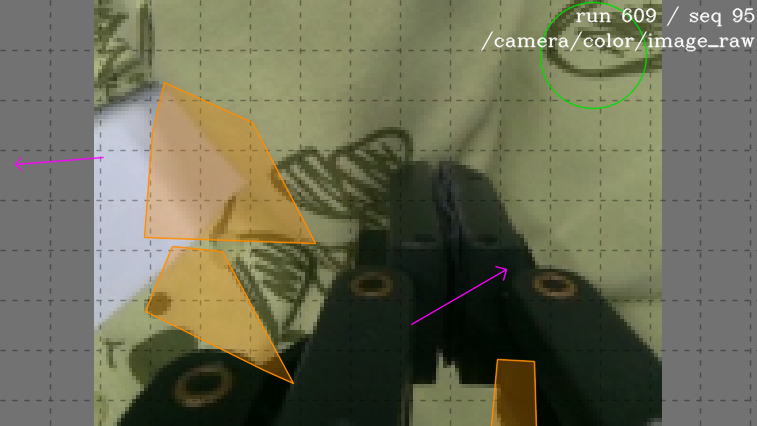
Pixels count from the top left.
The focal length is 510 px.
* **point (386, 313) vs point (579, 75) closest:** point (386, 313)
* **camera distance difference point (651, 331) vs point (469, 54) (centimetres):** 2.3
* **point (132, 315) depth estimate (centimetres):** 13.4
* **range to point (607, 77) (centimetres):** 13.3
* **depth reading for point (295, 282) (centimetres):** 12.6
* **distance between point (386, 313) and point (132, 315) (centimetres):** 9.4
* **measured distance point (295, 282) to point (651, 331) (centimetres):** 8.6
